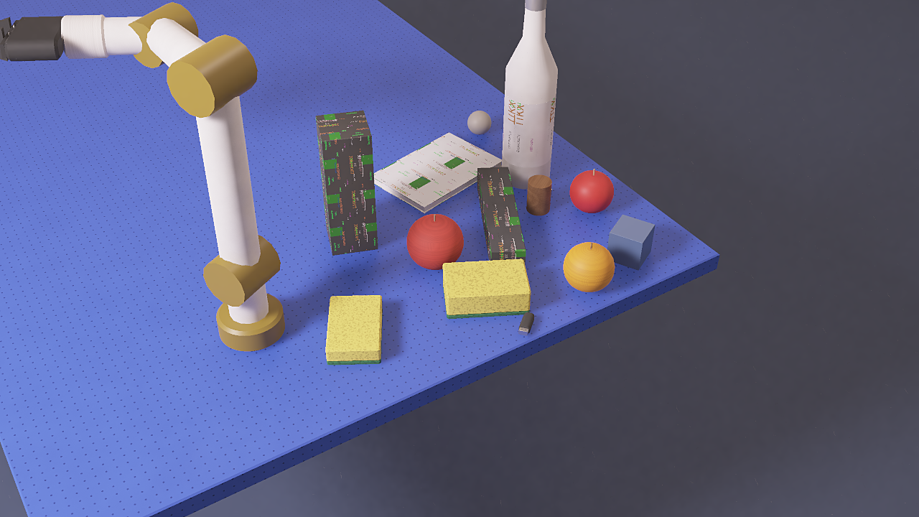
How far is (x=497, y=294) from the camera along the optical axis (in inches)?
50.71

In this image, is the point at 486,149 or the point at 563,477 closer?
the point at 486,149

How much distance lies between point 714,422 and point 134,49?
4.389 feet

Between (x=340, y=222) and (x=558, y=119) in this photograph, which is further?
(x=558, y=119)

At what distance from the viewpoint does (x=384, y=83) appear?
5.884 feet

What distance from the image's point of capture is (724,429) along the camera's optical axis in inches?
79.37

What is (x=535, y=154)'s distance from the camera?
150.0 centimetres

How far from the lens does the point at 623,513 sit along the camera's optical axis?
1853 mm

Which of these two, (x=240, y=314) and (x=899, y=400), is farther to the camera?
(x=899, y=400)

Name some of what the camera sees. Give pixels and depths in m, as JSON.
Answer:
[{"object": "sponge", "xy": [486, 289], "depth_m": 1.295}, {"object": "book", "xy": [435, 171], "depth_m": 1.554}]

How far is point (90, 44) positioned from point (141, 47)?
0.063m

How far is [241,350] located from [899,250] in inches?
72.47

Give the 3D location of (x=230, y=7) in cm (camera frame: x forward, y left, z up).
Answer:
(203.4, 46.9, 51.3)

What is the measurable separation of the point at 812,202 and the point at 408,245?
63.78 inches

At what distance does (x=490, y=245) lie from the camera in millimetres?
1370

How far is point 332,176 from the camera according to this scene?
1325mm

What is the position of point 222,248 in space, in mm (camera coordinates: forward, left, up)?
(1174, 279, 12)

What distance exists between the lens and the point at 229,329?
1.239 m
